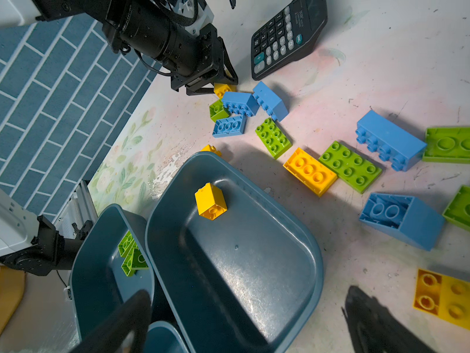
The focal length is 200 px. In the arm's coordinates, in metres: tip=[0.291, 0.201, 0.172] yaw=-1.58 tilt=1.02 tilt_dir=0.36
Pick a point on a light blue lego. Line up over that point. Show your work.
Light blue lego: pixel (397, 146)
Where the gripper would land: (312, 291)
Gap right in the picture ≈ 0.107 m
Gap up in the picture ≈ 0.121 m
Picture right, in the arm's axes = (cos(yaw), sin(yaw)) = (cos(-1.58), sin(-1.58)) = (-0.009, -1.000)
Picture up, in the arm's axes = (-sin(yaw), cos(yaw)) = (1.000, -0.009)
Move = gap right × picture right + gap up × picture up = 0.107 × (-0.009, -1.000) + 0.121 × (1.000, -0.009) = (0.120, -0.108) m
Target = tip + move = (0.291, 0.201) + (0.120, -0.108) = (0.411, 0.093) m
Length of the move = √(0.120² + (-0.108)²) = 0.161 m
Already lined up (within 0.02 m)? 0.161 ≥ 0.02, so no
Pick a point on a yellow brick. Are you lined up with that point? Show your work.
Yellow brick: pixel (211, 202)
Where the gripper would land: (312, 291)
Gap right in the picture ≈ -0.122 m
Gap up in the picture ≈ 0.109 m
Picture right, in the arm's axes = (cos(yaw), sin(yaw)) = (cos(-1.58), sin(-1.58)) = (-0.009, -1.000)
Picture up, in the arm's axes = (-sin(yaw), cos(yaw)) = (1.000, -0.009)
Move = gap right × picture right + gap up × picture up = -0.122 × (-0.009, -1.000) + 0.109 × (1.000, -0.009) = (0.110, 0.121) m
Target = tip + move = (0.291, 0.201) + (0.110, 0.121) = (0.401, 0.322) m
Length of the move = √(0.110² + 0.121²) = 0.164 m
Lined up (within 0.02 m)? 0.164 ≥ 0.02, so no
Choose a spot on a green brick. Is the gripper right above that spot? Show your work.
Green brick: pixel (355, 171)
Where the gripper would land: (312, 291)
Gap right in the picture ≈ 0.069 m
Gap up in the picture ≈ 0.116 m
Picture right, in the arm's axes = (cos(yaw), sin(yaw)) = (cos(-1.58), sin(-1.58)) = (-0.009, -1.000)
Picture up, in the arm's axes = (-sin(yaw), cos(yaw)) = (1.000, -0.009)
Move = gap right × picture right + gap up × picture up = 0.069 × (-0.009, -1.000) + 0.116 × (1.000, -0.009) = (0.115, -0.070) m
Target = tip + move = (0.291, 0.201) + (0.115, -0.070) = (0.406, 0.131) m
Length of the move = √(0.115² + (-0.070)²) = 0.135 m
Lined up (within 0.02 m)? 0.135 ≥ 0.02, so no
